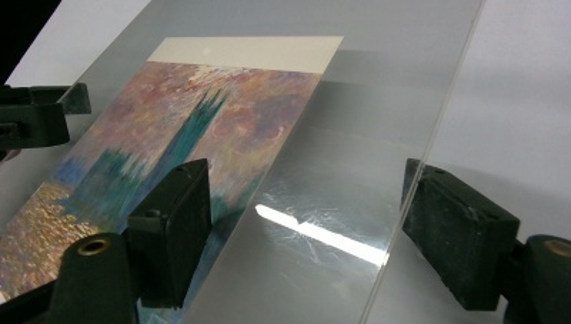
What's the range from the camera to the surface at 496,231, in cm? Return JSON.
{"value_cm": 6.5}
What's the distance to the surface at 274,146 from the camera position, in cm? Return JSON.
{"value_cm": 9.4}
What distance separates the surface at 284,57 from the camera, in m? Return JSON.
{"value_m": 0.139}
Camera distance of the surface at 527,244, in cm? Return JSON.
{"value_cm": 6.3}
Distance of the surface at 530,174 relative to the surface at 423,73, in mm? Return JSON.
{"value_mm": 54}
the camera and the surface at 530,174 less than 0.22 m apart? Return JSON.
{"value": true}
